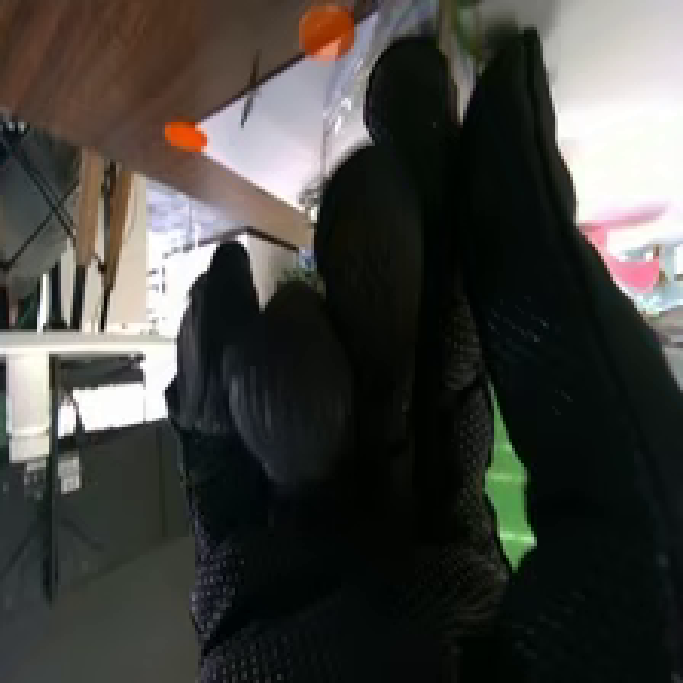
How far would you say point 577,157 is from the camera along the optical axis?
0.14 m

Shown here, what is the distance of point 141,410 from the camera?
72.9cm

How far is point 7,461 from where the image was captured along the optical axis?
55.5 cm

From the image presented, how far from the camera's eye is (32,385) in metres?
0.55

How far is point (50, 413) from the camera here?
57.9 centimetres

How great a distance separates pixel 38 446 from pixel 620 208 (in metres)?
0.79

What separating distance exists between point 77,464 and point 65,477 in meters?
0.02

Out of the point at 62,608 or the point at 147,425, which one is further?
the point at 147,425

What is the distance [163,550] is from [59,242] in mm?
439

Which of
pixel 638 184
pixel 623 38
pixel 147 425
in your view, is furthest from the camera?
pixel 147 425

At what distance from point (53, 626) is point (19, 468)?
0.535ft

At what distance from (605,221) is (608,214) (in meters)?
0.01

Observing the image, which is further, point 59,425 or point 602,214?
point 59,425

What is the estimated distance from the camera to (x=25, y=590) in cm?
57.0

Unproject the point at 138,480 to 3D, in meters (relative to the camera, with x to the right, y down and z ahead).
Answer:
(-0.423, 0.163, 0.703)

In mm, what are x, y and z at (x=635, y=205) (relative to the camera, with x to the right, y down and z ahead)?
(159, -41, 187)

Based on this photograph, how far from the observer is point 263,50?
98 mm

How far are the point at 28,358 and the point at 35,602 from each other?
0.24 m

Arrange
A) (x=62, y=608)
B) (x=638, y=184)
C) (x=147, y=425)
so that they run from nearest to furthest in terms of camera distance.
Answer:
1. (x=638, y=184)
2. (x=62, y=608)
3. (x=147, y=425)

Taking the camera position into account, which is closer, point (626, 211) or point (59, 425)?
point (626, 211)

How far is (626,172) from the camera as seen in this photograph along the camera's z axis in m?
0.16

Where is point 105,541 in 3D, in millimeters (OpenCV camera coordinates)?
(-458, 217, 653)

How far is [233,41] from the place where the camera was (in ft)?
0.31
